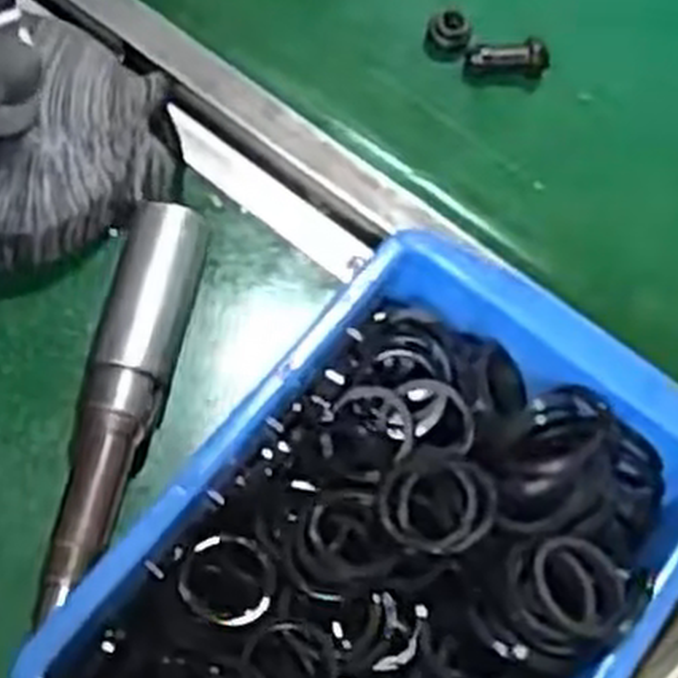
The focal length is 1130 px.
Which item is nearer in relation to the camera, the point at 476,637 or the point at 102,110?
the point at 476,637

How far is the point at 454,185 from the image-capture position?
1.503 feet

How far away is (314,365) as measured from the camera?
0.389 metres

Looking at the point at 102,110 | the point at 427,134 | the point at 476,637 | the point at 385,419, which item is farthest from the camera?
the point at 427,134

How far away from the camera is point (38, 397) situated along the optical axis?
1.315 ft

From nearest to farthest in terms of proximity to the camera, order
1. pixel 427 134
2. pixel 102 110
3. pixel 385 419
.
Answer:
pixel 385 419 < pixel 102 110 < pixel 427 134

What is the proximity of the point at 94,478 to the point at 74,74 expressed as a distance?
16.3 cm

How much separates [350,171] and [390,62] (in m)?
0.059

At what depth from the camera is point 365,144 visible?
455 millimetres

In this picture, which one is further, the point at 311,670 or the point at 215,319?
the point at 215,319

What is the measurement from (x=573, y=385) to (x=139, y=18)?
23.4cm

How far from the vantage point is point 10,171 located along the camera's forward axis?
40.7 cm

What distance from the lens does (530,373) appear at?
387 millimetres

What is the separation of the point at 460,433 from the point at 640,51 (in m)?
0.215

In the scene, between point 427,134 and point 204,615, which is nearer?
point 204,615

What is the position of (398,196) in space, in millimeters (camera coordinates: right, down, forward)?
(23, -56, 448)

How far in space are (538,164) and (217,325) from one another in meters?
0.146

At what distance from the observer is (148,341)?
38.8 centimetres

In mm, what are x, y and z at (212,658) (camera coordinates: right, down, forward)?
(-40, 100, 353)

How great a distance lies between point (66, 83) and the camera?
1.408 feet

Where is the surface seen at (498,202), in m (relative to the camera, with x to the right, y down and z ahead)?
(0.063, -0.054, 0.456)

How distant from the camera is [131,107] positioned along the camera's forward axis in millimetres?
423

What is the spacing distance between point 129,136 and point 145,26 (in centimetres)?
7.0
